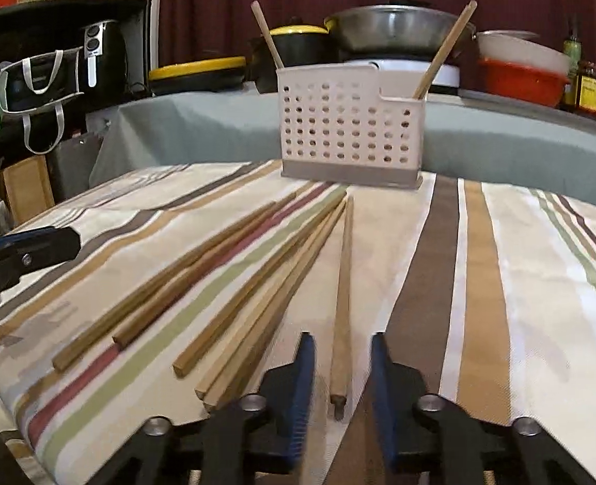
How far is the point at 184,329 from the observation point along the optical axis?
16.2 cm

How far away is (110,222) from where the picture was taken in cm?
32.6

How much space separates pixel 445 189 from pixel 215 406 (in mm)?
347

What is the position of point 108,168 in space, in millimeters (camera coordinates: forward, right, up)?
(831, -586, 229)

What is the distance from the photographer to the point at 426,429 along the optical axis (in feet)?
0.210

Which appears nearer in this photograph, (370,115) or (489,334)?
(489,334)

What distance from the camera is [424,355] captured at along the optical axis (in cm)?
13.1

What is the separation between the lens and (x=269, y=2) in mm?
947

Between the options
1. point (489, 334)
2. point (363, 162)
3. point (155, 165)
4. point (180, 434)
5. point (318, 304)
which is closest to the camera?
point (180, 434)

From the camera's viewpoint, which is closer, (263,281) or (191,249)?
(263,281)

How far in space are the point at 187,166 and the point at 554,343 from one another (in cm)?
59.0

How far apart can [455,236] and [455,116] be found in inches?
12.93

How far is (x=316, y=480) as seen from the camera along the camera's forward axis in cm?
8.5

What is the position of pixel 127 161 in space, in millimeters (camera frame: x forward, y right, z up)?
(793, -489, 232)

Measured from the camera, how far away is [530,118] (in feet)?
1.384

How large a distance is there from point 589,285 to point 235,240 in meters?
0.276

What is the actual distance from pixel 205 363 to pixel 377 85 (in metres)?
0.322

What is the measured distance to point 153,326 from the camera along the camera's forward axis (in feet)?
0.540

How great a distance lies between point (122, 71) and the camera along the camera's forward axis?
94.8cm

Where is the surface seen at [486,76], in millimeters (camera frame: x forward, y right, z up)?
(515, 378, 361)

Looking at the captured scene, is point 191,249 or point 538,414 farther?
point 191,249

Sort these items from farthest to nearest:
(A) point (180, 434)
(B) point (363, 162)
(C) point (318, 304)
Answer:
(B) point (363, 162) → (C) point (318, 304) → (A) point (180, 434)

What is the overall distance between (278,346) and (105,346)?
0.101m
